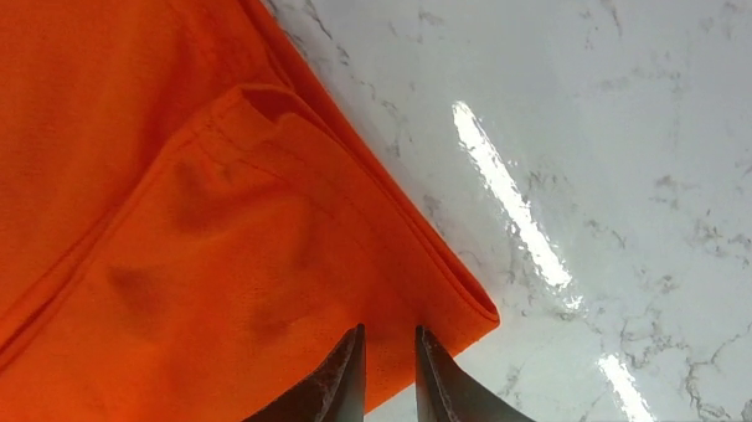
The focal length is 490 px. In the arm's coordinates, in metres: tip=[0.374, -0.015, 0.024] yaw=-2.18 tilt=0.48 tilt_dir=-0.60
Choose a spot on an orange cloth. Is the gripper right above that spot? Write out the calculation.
Orange cloth: pixel (202, 224)
Spot straight below the gripper: (388, 326)
Error right in the picture ≈ -0.054 m
Error up in the picture ≈ 0.035 m
Picture right, in the arm's axes = (cos(yaw), sin(yaw)) = (cos(-2.18), sin(-2.18)) = (-0.572, -0.820)
Picture up, in the arm's axes = (-sin(yaw), cos(yaw)) = (0.820, -0.572)
Move = error right × picture right + error up × picture up = -0.054 × (-0.572, -0.820) + 0.035 × (0.820, -0.572) = (0.060, 0.024) m
New position = tip + move = (0.374, -0.015) + (0.060, 0.024) = (0.434, 0.009) m
Length of the move = √(0.060² + 0.024²) = 0.065 m
Lined up (within 0.02 m)? 0.065 ≥ 0.02, so no
